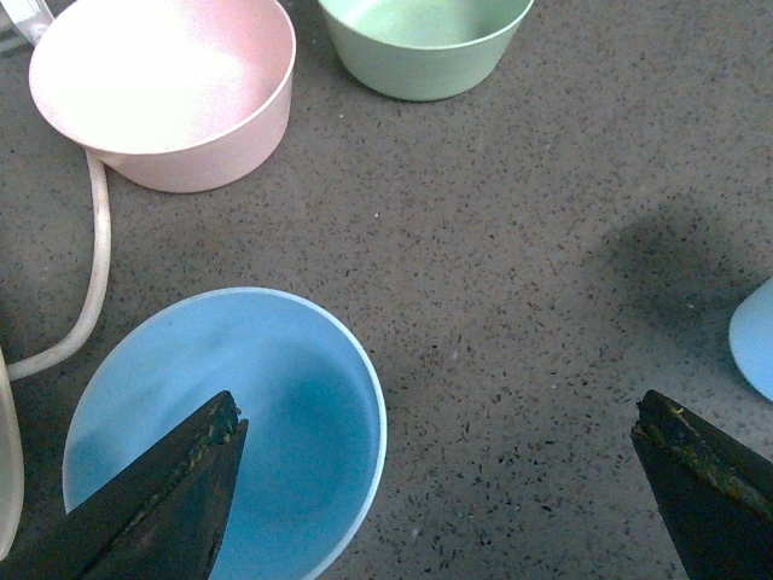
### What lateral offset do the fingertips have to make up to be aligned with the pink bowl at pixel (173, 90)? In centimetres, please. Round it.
My estimate is 13 cm to the left.

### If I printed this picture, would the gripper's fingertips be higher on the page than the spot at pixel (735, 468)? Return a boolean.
True.

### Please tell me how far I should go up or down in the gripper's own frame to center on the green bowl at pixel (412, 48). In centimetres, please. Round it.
It's 6 cm up.

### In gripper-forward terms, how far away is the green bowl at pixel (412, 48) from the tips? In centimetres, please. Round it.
Roughly 17 cm.

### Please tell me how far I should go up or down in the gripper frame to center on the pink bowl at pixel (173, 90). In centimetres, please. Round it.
Move the gripper 4 cm up.

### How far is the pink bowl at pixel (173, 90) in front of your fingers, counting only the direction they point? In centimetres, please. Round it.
Around 21 cm to go.

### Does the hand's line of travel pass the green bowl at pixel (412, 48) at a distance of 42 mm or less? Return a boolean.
False

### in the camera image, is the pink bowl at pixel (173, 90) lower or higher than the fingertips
In the camera image, the pink bowl at pixel (173, 90) appears higher than the fingertips.

